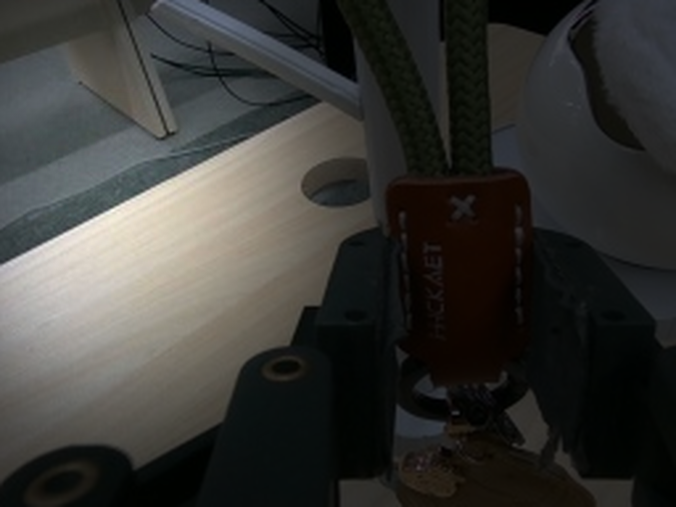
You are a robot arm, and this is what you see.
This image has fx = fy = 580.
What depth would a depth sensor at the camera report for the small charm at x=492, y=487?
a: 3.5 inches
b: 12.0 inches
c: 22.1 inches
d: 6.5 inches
a
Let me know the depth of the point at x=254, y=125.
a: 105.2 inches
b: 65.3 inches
b
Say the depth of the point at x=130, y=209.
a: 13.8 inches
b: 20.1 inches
a
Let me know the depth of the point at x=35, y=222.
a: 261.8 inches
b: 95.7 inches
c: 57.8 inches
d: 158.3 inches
c
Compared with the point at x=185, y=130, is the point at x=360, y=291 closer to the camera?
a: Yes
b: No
a
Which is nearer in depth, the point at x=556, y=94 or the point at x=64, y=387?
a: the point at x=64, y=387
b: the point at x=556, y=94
b
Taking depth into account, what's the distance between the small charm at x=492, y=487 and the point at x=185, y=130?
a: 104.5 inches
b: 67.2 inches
b
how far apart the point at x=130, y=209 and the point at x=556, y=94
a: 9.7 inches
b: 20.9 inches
a
